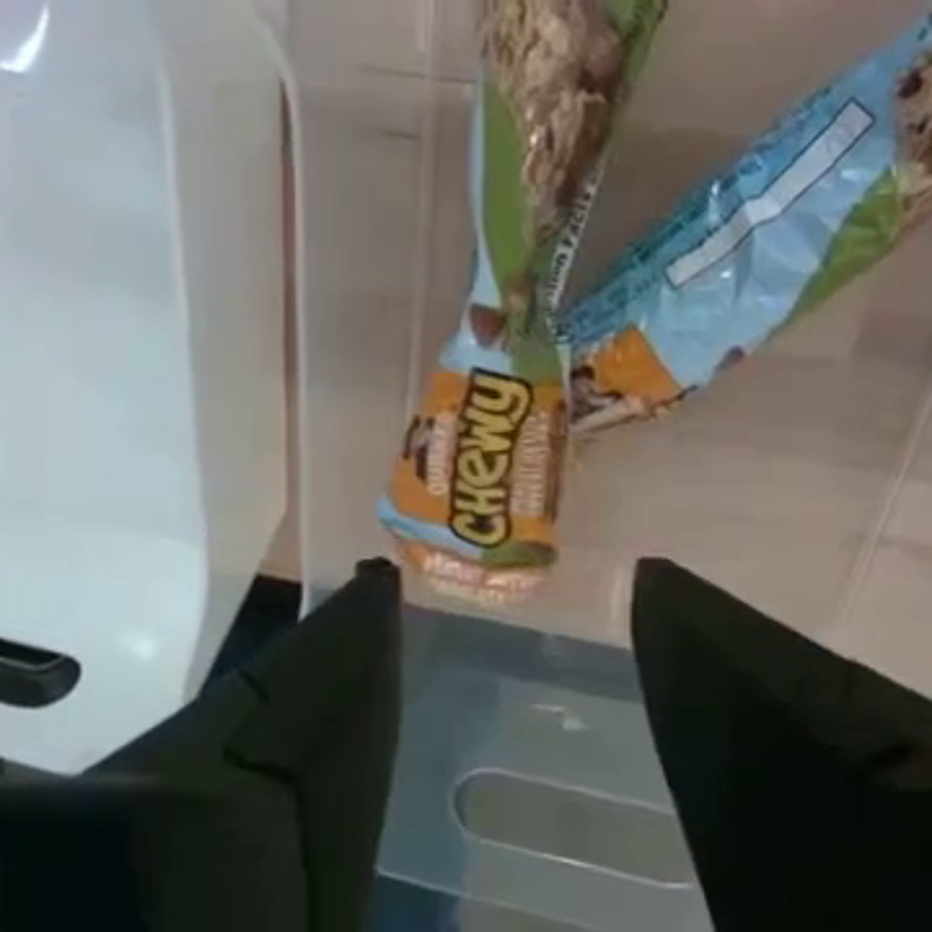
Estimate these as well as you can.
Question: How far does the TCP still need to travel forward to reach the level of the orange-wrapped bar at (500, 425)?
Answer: 51 mm

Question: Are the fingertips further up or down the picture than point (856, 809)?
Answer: Up

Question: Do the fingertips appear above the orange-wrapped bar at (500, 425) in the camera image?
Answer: No

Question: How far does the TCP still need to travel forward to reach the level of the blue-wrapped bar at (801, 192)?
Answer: 59 mm

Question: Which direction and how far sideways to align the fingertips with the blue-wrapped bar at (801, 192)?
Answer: Right: 51 mm

